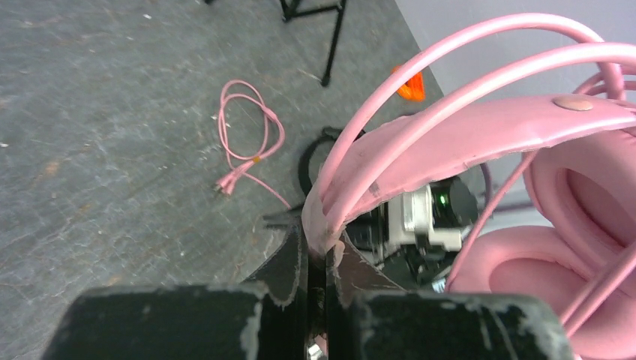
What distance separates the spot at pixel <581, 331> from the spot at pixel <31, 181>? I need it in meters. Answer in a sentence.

The 3D distance between the spot at pixel <581, 331> and the spot at pixel <31, 181> comes to 0.565 m.

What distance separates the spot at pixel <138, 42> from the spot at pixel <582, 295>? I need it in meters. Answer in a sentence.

The 3D distance between the spot at pixel <138, 42> and the spot at pixel <582, 295> comes to 0.629 m.

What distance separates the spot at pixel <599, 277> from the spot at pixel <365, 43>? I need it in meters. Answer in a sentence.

The 3D distance between the spot at pixel <599, 277> and the spot at pixel <365, 43> comes to 0.716 m.

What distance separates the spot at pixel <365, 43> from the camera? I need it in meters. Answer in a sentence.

The estimated depth of the spot at pixel <365, 43> from the camera is 0.774 m.

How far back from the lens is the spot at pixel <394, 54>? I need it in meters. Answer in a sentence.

In this image, the depth of the spot at pixel <394, 54> is roughly 0.814 m.

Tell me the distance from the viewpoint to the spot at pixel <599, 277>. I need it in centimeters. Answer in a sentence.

The depth of the spot at pixel <599, 277> is 17.0 cm.

